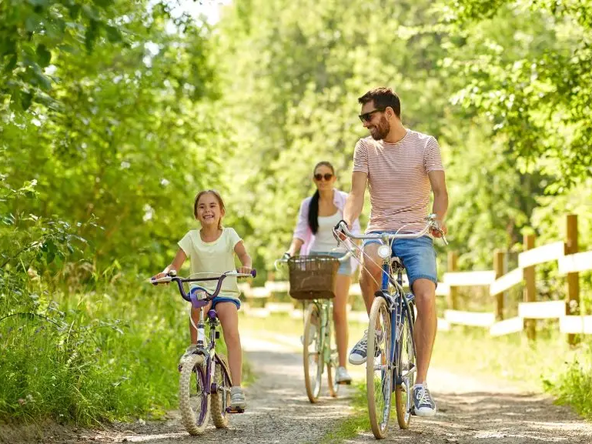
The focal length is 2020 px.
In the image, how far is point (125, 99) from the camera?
89.3ft

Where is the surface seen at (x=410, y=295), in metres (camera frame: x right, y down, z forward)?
(0.73, 0.47, 12.88)

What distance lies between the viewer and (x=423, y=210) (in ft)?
42.4

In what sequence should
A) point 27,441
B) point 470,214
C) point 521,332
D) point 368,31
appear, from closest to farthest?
point 27,441, point 521,332, point 470,214, point 368,31

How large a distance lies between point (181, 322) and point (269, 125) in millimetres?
50502

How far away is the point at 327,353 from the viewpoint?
18.0 metres

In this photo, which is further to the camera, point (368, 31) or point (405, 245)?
point (368, 31)

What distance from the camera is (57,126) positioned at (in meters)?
21.4

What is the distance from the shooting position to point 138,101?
28088mm

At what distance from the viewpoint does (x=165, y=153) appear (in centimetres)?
2972

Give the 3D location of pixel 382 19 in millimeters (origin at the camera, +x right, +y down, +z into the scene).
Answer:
(2812, -6545, 65274)

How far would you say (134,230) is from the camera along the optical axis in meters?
28.1

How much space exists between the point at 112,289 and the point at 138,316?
479mm

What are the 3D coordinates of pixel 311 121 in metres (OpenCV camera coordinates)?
(0.52, -3.35, 67.69)

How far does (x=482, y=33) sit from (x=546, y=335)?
4770 millimetres

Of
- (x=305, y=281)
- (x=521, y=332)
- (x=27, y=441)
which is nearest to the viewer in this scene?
(x=27, y=441)

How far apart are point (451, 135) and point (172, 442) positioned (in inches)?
1660

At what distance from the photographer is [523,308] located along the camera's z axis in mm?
24051

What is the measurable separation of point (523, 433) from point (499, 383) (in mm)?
8235

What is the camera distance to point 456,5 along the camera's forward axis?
21.1 metres

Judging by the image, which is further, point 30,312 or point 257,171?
point 257,171

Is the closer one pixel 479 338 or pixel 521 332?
pixel 521 332

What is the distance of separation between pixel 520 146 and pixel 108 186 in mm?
7954
